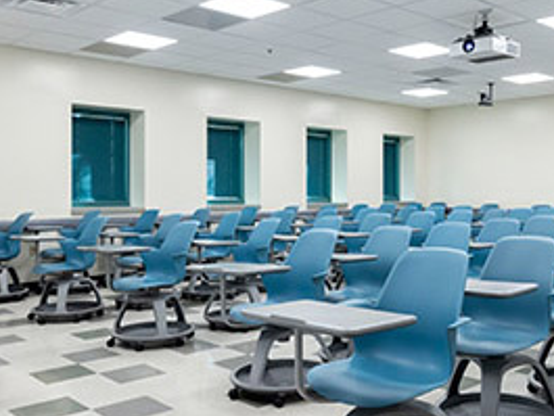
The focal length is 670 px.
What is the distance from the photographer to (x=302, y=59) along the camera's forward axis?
9.00m

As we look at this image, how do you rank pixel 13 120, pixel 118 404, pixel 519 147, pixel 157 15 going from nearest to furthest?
1. pixel 118 404
2. pixel 157 15
3. pixel 13 120
4. pixel 519 147

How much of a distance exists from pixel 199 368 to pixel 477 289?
7.53 feet

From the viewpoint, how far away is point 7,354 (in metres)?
5.05

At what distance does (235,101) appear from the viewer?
421 inches

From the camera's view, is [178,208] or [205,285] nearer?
[205,285]

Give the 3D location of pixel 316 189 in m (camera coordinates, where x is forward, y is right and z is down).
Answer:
(12.42, 0.79, -0.32)

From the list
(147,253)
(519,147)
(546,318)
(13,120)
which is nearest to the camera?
(546,318)

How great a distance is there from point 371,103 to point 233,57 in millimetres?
4406

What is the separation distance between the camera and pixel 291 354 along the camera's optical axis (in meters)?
4.73

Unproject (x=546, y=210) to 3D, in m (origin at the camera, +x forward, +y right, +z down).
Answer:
(8.29, 3.49, 0.03)

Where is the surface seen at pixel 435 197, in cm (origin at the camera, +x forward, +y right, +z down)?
(1355, 332, -20)

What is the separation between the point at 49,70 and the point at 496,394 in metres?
7.68

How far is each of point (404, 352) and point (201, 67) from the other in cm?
763

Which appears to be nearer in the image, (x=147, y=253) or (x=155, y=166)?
(x=147, y=253)

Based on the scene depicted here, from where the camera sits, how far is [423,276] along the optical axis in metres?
2.68

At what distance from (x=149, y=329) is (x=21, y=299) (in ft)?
9.31

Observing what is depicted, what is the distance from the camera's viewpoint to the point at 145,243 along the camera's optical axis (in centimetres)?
753

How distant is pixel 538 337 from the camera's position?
296cm

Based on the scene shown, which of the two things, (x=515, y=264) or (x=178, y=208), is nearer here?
(x=515, y=264)

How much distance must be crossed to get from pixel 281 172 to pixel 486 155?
4.17 metres

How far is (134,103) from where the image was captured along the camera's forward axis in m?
9.71

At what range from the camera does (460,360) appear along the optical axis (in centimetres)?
326
